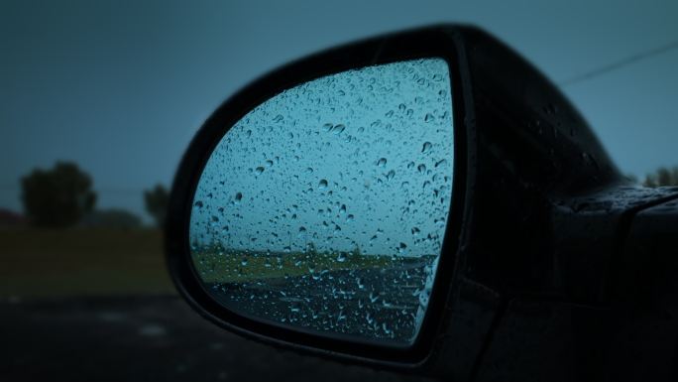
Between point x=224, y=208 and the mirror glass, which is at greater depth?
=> point x=224, y=208
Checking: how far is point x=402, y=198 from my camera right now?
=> 388 millimeters
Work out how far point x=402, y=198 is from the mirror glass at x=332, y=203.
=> 42 millimeters
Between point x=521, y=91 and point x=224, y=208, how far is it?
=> 213 millimeters
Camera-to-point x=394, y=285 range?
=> 371 millimeters
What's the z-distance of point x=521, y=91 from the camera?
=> 368 millimeters
